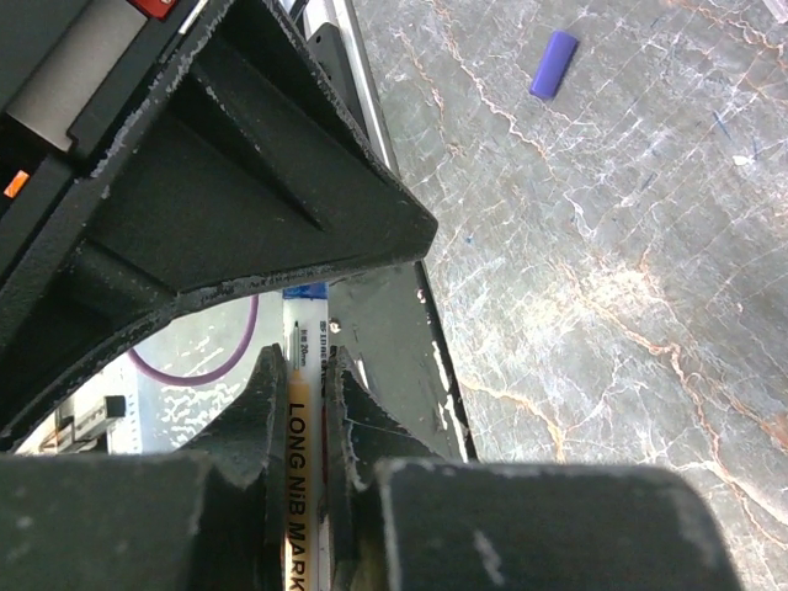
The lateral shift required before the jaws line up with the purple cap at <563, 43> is 12 centimetres right.
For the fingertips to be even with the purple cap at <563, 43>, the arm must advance 18 centimetres.
